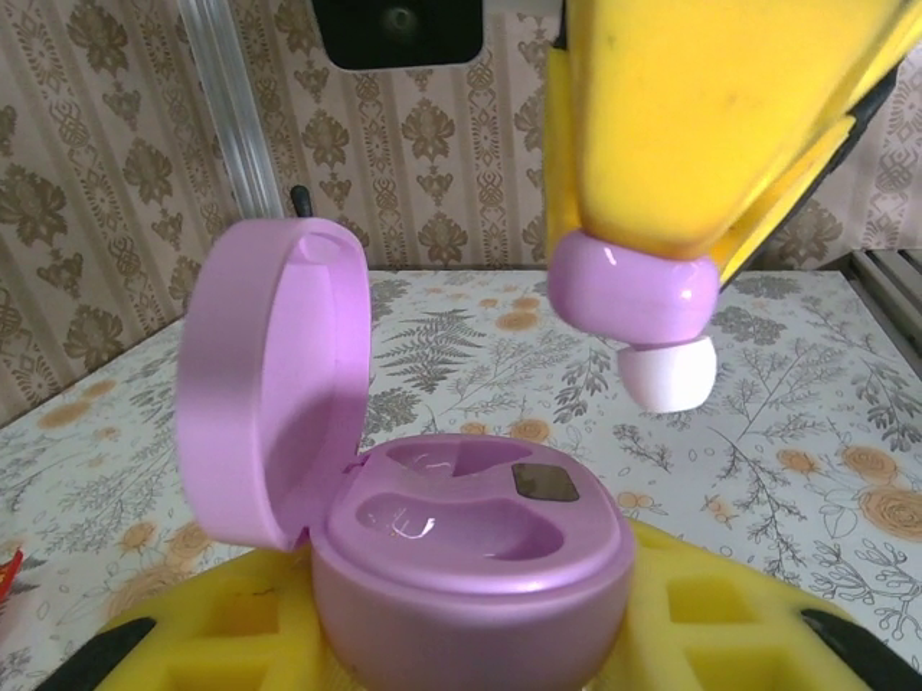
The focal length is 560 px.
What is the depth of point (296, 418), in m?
0.08
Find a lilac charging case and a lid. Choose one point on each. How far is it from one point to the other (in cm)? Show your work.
Lilac charging case: pixel (471, 557), depth ≈ 5.6 cm
Lid: pixel (311, 277), depth ≈ 8.4 cm
Gap across the image ≈ 3.9 cm
Depth gap = 8.4 - 5.6 = 2.8 cm
Distance = sqrt(gap across the image^2 + depth gap^2) = sqrt(3.9^2 + 2.8^2) = 4.8 cm
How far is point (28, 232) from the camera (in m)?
0.51
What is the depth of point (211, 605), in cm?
6.4
